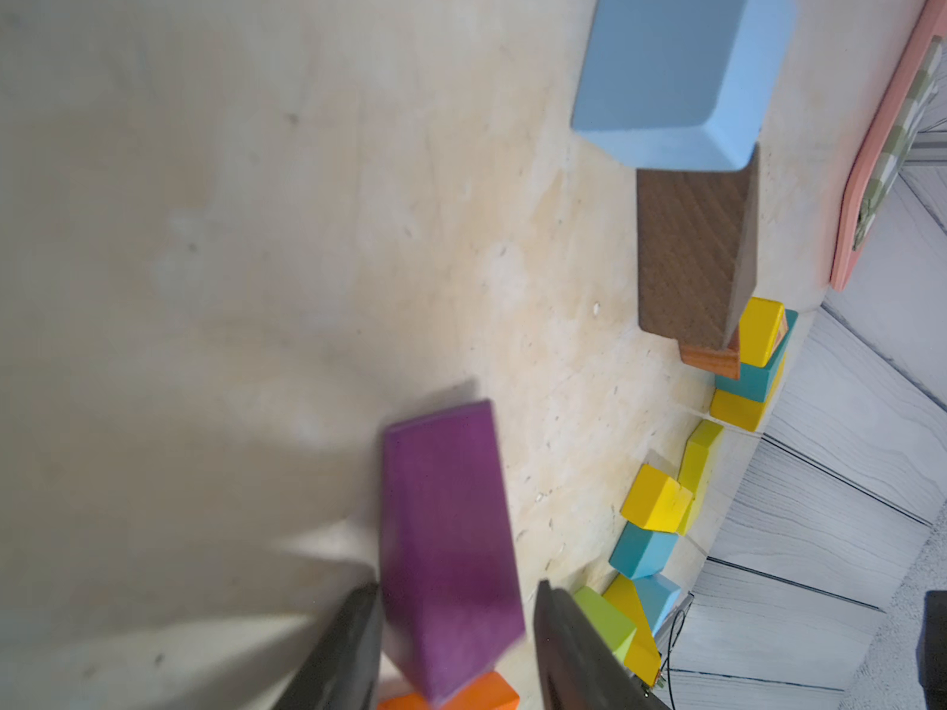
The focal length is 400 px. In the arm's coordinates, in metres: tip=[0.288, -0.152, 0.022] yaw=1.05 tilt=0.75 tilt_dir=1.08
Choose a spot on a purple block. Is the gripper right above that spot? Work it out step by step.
Purple block: pixel (451, 589)
Going straight down, the gripper lands at: (447, 601)
Offset right in the image ≈ -0.004 m
Offset up in the image ≈ 0.011 m
Image right, in the arm's axes = (cos(yaw), sin(yaw)) = (cos(1.05), sin(1.05)) = (0.498, 0.867)
Image up, in the arm's axes = (-sin(yaw), cos(yaw)) = (-0.867, 0.498)
Move = offset right · image right + offset up · image up = -0.004 · (0.498, 0.867) + 0.011 · (-0.867, 0.498) = (-0.012, 0.002) m
New position = tip + move = (0.288, -0.152) + (-0.012, 0.002) = (0.276, -0.150) m
Distance to move = √((-0.012)² + 0.002²) = 0.012 m
Lined up (within 0.02 m)? 0.012 < 0.02, so yes
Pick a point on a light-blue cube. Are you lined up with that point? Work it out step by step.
Light-blue cube: pixel (685, 55)
Going straight down, the gripper lands at: (447, 601)
Offset right in the image ≈ 0.052 m
Offset up in the image ≈ 0.105 m
Image right, in the arm's axes = (cos(yaw), sin(yaw)) = (cos(1.05), sin(1.05)) = (0.498, 0.867)
Image up, in the arm's axes = (-sin(yaw), cos(yaw)) = (-0.867, 0.498)
Move = offset right · image right + offset up · image up = 0.052 · (0.498, 0.867) + 0.105 · (-0.867, 0.498) = (-0.065, 0.097) m
New position = tip + move = (0.288, -0.152) + (-0.065, 0.097) = (0.223, -0.055) m
Distance to move = √((-0.065)² + 0.097²) = 0.117 m
Lined up (within 0.02 m)? 0.117 ≥ 0.02, so no
